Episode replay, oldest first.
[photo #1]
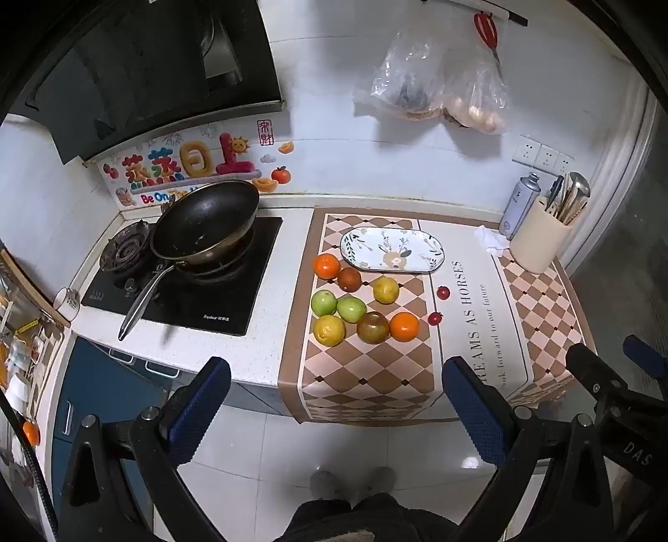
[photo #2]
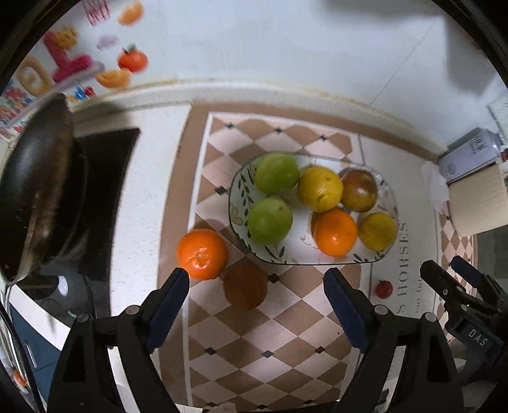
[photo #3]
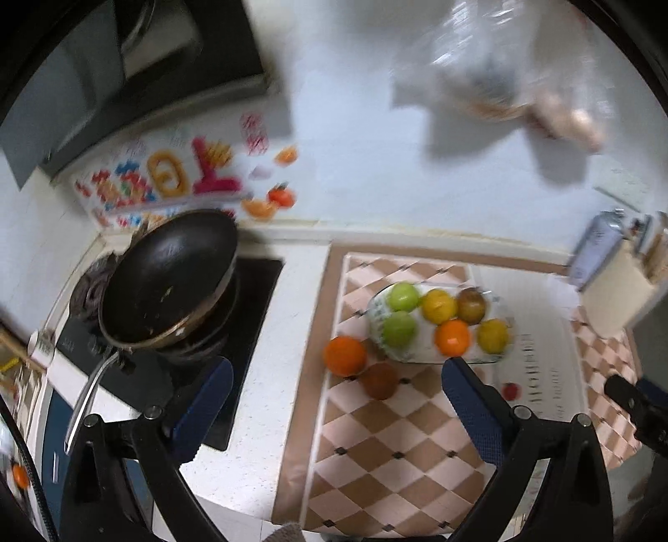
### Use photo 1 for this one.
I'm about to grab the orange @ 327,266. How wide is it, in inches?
That'd be about 2.5 inches.

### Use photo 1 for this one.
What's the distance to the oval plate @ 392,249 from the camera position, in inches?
I'd estimate 26.2 inches.

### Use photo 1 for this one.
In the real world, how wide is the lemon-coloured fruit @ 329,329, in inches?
2.5 inches or so.

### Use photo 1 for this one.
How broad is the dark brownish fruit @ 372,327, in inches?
Something like 2.5 inches.

